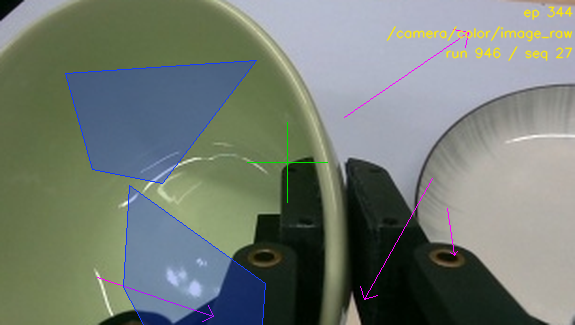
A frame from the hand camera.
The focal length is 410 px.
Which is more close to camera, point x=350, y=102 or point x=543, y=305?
point x=543, y=305
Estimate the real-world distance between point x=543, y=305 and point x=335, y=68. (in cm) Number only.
22.2
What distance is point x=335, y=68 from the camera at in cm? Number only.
33.8
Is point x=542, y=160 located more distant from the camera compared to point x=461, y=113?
nope
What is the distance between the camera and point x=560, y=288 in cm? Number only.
20.3
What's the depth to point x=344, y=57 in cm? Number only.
34.3
